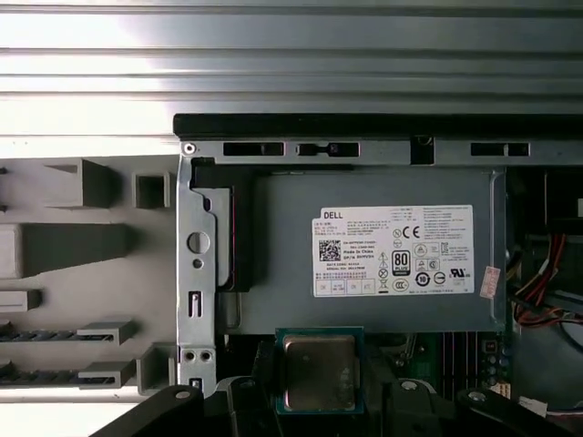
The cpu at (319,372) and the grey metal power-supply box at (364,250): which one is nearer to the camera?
the cpu
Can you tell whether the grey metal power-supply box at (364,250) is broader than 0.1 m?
no
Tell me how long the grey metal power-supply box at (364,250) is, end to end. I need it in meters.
around 0.121 m
